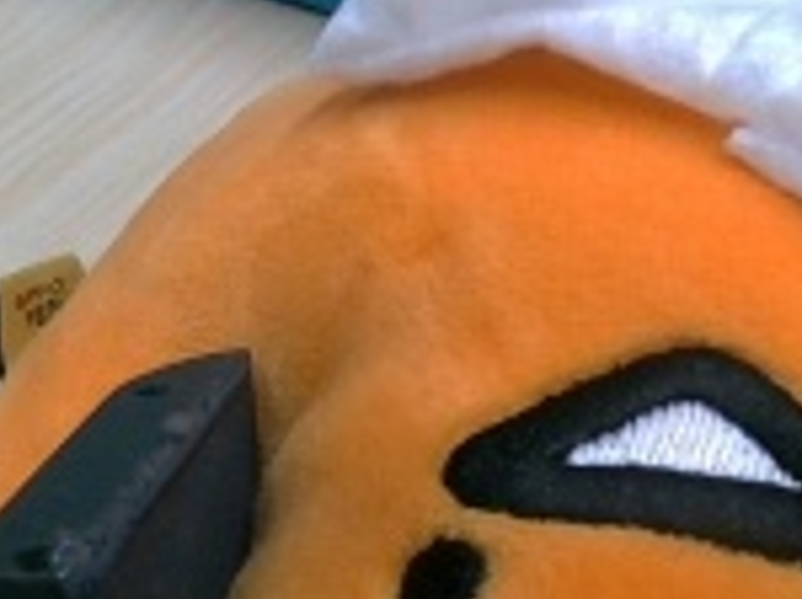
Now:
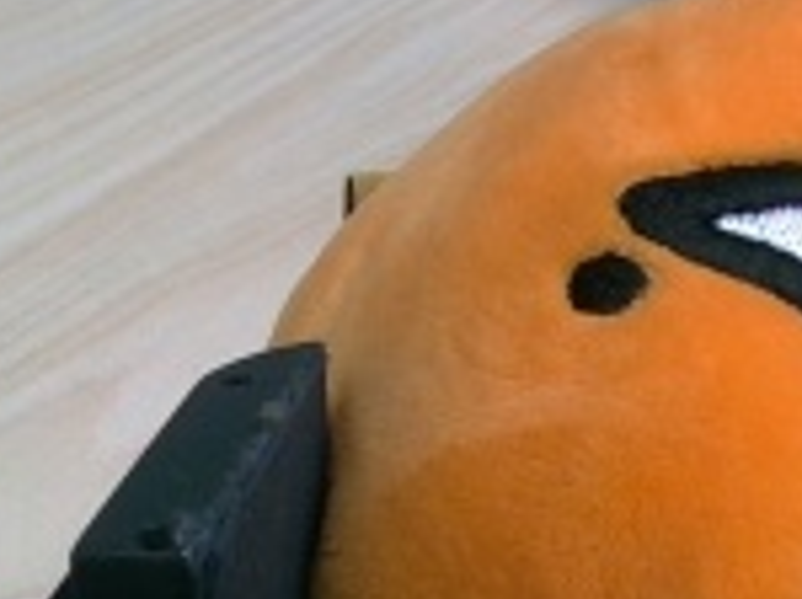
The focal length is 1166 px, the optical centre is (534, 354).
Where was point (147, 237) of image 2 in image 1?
out of view
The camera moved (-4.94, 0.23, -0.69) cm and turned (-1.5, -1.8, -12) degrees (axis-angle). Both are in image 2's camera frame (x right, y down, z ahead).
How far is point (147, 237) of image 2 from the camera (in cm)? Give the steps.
Match in image 1: out of view, so can't triangulate
Estimated depth ≈ 20.4 cm
